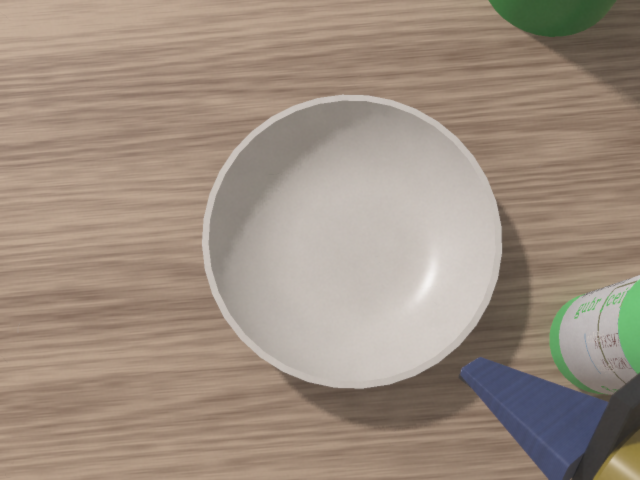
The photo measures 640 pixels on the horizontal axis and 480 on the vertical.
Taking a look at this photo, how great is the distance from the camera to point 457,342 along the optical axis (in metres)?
0.313

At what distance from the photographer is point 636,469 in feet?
0.607

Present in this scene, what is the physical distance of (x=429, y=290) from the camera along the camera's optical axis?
341mm

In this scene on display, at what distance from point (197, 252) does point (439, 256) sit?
120 mm

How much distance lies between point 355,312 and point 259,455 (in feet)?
0.268

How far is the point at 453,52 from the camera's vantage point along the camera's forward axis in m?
0.374

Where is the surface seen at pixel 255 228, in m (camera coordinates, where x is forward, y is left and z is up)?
(0.346, 0.032, 0.006)

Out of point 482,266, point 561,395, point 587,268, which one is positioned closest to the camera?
point 561,395

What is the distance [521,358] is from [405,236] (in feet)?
0.268

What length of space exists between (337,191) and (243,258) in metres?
0.059

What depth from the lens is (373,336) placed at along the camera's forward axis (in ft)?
1.104

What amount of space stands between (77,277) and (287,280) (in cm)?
10.5

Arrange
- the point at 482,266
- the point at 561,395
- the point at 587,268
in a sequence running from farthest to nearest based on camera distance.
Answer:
the point at 587,268
the point at 482,266
the point at 561,395

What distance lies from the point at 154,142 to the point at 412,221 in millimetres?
139

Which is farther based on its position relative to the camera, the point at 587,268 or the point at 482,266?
the point at 587,268

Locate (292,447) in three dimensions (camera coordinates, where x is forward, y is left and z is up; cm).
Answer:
(33.4, 1.3, -9.9)

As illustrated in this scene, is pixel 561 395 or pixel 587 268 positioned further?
pixel 587 268

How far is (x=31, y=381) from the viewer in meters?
0.341

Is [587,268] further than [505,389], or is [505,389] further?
[587,268]

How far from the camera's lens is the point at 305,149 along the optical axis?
350mm

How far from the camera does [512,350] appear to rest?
34.3 centimetres

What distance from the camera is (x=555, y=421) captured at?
0.680 ft

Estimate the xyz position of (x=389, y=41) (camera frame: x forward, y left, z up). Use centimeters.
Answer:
(37.5, -3.7, 10.6)
